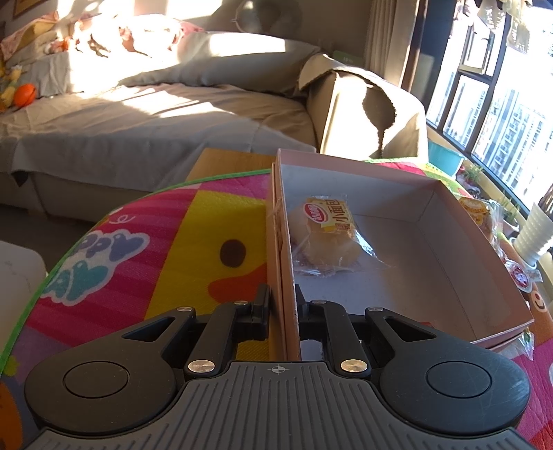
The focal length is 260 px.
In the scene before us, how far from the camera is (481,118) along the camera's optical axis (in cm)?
197.2

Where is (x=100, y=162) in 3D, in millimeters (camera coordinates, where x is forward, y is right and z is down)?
(628, -531, -197)

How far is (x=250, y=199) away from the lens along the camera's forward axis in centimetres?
27.5

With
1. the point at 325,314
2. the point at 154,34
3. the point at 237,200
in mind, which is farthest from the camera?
the point at 154,34

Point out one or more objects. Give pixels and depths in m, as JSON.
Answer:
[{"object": "worktop", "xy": [173, 222], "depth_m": 0.224}, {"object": "box", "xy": [449, 222], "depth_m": 0.221}]

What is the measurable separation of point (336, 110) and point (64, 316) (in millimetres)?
636

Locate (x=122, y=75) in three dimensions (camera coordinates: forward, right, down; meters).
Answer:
(0.957, -0.777, -0.765)

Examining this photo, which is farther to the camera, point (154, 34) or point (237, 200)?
point (154, 34)

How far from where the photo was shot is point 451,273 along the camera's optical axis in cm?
21.1

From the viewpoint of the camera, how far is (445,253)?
0.224 m

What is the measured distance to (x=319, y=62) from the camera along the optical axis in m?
0.783

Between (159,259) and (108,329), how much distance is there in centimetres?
7.1

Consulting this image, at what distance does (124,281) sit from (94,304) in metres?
0.030

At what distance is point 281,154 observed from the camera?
0.216m

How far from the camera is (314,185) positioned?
9.18 inches

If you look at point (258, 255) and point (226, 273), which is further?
point (258, 255)

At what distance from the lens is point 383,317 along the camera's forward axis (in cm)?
8.2

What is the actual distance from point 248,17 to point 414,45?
2.536 ft
